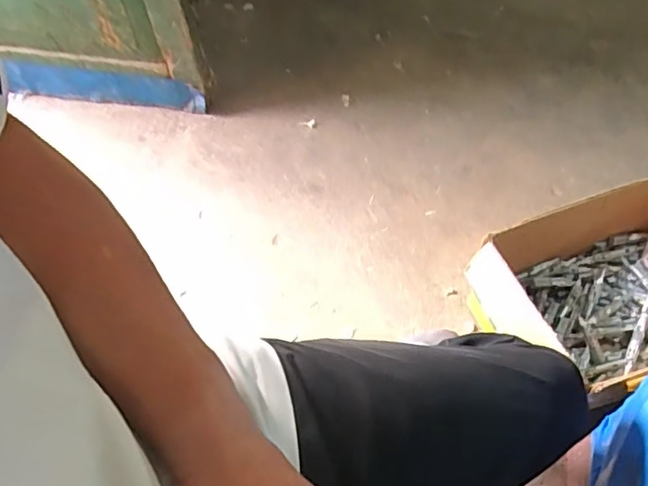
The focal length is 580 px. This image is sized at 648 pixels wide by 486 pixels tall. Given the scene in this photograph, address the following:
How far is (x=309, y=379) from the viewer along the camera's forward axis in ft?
1.358

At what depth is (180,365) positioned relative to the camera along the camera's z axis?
0.296 m

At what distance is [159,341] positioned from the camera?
11.94 inches

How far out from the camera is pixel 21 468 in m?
0.237

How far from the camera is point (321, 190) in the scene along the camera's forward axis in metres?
1.251

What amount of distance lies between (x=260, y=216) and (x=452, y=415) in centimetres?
84.1

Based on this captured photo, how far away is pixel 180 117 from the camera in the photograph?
53.91 inches

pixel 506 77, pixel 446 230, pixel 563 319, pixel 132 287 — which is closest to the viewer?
pixel 132 287

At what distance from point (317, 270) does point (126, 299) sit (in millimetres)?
795

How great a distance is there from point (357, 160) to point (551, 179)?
0.428m

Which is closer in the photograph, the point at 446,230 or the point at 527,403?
the point at 527,403

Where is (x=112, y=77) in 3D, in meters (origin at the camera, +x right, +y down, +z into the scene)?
(-0.441, -0.345, 1.346)

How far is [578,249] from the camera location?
1.052 metres

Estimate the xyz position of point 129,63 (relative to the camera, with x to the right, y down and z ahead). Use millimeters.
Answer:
(-393, -364, 1303)

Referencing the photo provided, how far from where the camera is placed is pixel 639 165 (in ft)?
4.129

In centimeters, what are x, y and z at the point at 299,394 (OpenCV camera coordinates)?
(-1.6, 10.6, 39.8)

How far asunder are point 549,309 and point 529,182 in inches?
12.97

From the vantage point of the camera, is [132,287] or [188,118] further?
[188,118]

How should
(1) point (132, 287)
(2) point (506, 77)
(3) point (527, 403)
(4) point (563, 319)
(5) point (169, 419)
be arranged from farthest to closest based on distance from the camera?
(2) point (506, 77)
(4) point (563, 319)
(3) point (527, 403)
(1) point (132, 287)
(5) point (169, 419)

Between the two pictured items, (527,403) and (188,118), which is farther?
(188,118)

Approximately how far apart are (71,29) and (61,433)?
1.180m

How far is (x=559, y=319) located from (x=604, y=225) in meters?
0.200

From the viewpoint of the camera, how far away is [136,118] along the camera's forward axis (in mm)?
1380
